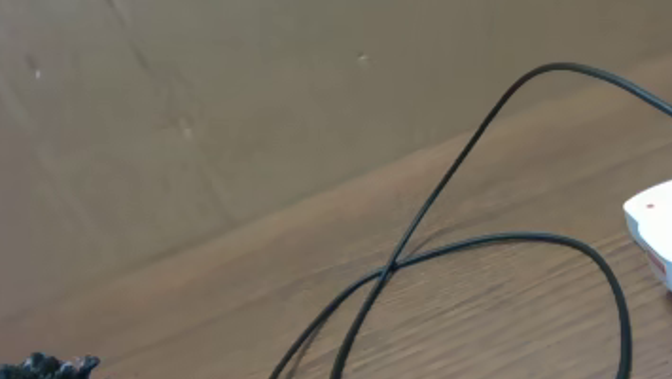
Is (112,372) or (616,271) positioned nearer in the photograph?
(616,271)

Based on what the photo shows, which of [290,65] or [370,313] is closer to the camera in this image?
[370,313]

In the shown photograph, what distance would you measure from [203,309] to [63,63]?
0.271 metres

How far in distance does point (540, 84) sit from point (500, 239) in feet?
0.765

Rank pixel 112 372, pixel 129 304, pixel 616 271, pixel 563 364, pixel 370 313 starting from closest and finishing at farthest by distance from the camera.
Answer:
pixel 563 364 → pixel 616 271 → pixel 370 313 → pixel 112 372 → pixel 129 304

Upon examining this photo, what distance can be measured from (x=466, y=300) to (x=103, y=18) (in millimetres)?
421

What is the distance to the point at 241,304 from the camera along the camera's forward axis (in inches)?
20.91

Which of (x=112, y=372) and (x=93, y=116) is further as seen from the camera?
(x=93, y=116)

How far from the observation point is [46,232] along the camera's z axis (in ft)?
2.224

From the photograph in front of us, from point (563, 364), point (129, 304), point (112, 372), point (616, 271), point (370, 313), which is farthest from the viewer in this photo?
point (129, 304)

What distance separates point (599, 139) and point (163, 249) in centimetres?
46.0

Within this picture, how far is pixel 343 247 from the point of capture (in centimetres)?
53.7

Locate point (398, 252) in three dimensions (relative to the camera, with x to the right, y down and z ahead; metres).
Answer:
(0.050, 0.049, 0.479)

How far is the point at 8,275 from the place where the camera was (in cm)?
70.2

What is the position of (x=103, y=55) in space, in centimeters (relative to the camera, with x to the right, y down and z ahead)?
(-22.0, -12.7, 59.8)

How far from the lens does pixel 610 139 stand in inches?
19.38

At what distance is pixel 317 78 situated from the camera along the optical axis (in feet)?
1.989

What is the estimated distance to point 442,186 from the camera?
53.4cm

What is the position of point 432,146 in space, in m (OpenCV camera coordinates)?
(0.101, -0.044, 0.629)

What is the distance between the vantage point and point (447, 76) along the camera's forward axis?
0.604 metres

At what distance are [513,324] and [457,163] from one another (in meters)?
0.209

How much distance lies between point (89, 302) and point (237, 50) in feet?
1.028

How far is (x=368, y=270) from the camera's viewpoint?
49.0 cm
